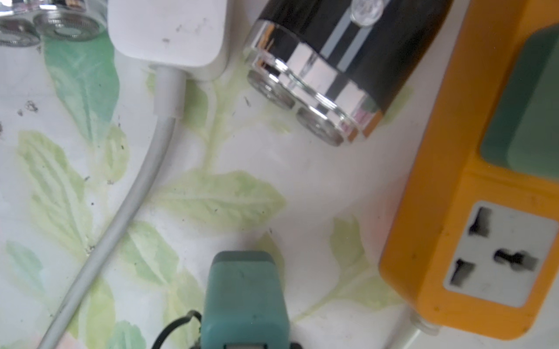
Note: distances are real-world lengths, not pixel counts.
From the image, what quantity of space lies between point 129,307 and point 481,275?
0.511ft

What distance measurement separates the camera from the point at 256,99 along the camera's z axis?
0.13m

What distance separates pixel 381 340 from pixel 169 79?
15.6cm

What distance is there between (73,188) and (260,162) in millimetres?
88

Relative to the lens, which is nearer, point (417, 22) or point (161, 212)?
point (417, 22)

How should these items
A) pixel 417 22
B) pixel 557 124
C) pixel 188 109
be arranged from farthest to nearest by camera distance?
pixel 188 109 → pixel 417 22 → pixel 557 124

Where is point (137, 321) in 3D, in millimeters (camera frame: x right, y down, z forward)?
(-73, 71, 140)

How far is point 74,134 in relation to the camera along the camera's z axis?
0.12m

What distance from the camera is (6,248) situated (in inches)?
4.95

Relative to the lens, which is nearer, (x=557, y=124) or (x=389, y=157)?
(x=557, y=124)

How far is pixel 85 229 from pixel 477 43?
0.18 meters

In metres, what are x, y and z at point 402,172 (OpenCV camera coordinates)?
(0.055, 0.000, 0.144)

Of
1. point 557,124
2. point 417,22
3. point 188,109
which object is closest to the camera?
point 557,124

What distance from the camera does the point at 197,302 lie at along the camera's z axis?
0.465 feet

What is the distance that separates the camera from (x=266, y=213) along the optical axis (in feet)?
0.46

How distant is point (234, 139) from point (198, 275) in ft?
0.21

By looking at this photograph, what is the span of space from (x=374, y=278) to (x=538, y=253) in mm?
61

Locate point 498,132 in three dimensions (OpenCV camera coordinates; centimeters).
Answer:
(6.8, -1.2, 10.3)

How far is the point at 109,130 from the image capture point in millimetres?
124

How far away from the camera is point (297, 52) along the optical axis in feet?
0.33

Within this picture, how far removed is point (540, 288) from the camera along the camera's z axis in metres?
0.12

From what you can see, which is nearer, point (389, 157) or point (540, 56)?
point (540, 56)

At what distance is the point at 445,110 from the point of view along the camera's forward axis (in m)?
0.13
